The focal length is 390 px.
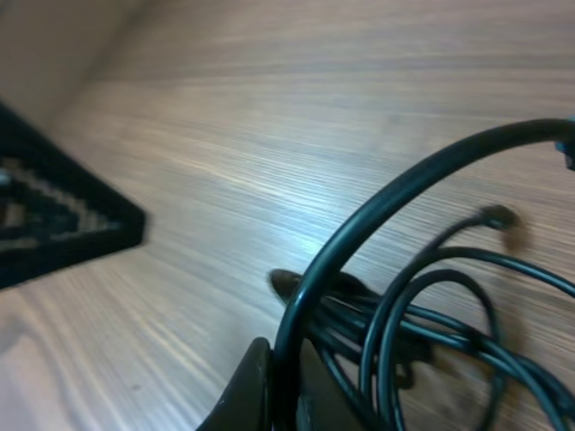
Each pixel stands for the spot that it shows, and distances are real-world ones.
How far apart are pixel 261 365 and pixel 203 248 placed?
0.275 meters

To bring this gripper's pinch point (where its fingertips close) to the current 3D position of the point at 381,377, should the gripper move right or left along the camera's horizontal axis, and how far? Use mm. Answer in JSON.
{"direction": "right", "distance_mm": 37}

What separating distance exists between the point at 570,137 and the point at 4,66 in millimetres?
760

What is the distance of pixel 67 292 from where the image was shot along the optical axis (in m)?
0.412

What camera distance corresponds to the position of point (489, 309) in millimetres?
206

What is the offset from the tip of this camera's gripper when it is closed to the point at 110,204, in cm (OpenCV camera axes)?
(-6.8, -3.9, 5.6)

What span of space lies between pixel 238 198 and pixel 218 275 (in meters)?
0.073

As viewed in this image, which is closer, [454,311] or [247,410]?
[247,410]

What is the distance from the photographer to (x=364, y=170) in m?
0.296

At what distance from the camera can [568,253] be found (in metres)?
0.206

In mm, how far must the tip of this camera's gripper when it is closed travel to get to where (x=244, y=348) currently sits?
192

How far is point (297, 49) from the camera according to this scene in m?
0.413

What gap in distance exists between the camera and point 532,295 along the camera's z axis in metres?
0.206

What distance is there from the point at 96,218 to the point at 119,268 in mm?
262

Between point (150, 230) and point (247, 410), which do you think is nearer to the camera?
point (247, 410)

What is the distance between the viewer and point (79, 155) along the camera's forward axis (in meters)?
0.555

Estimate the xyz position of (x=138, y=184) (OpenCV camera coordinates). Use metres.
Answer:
(-0.170, -0.035, 0.441)

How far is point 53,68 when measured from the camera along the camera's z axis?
0.660m

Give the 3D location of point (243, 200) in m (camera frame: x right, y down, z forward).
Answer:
(-0.039, -0.013, 0.345)

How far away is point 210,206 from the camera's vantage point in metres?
0.363

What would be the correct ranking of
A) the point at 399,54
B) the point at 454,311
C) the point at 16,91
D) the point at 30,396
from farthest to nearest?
the point at 16,91 → the point at 30,396 → the point at 399,54 → the point at 454,311

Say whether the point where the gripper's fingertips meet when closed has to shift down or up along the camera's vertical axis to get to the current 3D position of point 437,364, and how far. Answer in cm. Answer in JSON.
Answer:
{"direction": "down", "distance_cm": 4.7}

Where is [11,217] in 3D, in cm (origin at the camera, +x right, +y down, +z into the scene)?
(-8.8, 0.1, 12.2)

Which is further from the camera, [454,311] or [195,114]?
[195,114]

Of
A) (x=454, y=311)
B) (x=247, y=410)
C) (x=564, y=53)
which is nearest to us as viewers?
(x=247, y=410)

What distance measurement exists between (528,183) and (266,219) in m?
0.186

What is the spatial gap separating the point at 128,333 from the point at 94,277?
96 millimetres
